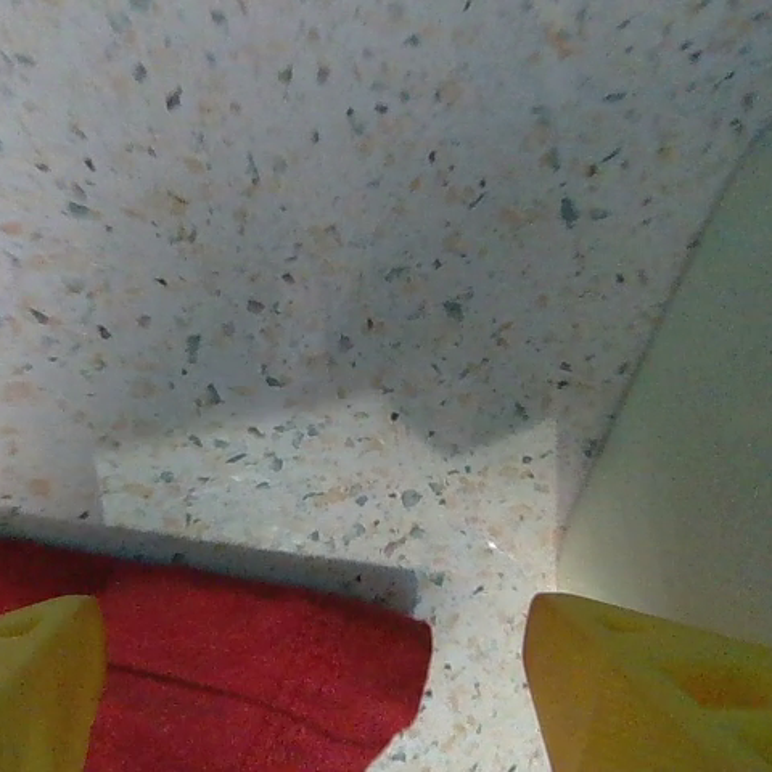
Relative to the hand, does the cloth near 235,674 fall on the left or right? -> left
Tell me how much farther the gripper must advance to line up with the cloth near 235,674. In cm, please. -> 1.1
